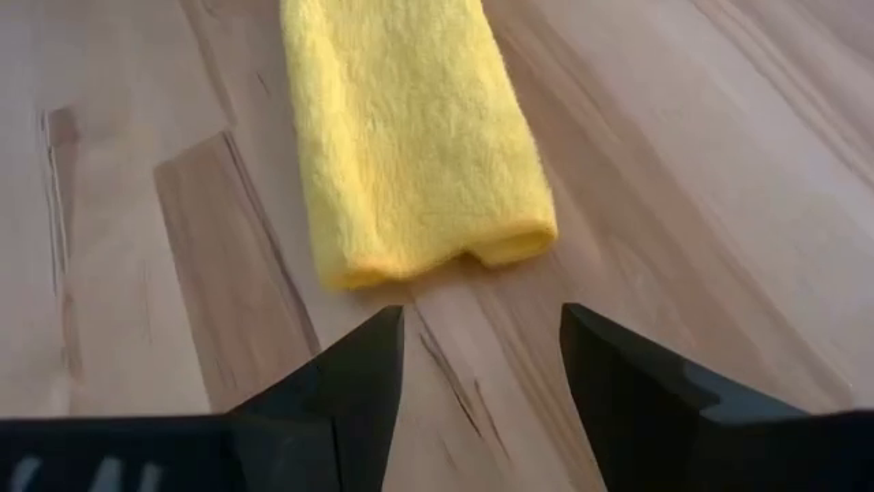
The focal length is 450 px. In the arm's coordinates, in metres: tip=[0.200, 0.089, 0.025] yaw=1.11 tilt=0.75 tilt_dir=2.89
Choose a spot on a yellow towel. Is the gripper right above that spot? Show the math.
Yellow towel: at (426, 189)
Where the gripper would land: (503, 349)
Offset right in the picture ≈ -0.022 m
Offset up in the picture ≈ 0.051 m
Picture right, in the arm's axes = (cos(yaw), sin(yaw)) = (cos(1.11), sin(1.11)) = (0.445, 0.896)
Picture up, in the arm's axes = (-sin(yaw), cos(yaw)) = (-0.896, 0.445)
Move = offset right · picture right + offset up · picture up = -0.022 · (0.445, 0.896) + 0.051 · (-0.896, 0.445) = (-0.055, 0.003) m
Goal = tip + move = (0.200, 0.089) + (-0.055, 0.003) = (0.145, 0.092) m
Distance to move = √((-0.055)² + 0.003²) = 0.055 m
Lined up (within 0.02 m)? 0.055 ≥ 0.02, so no
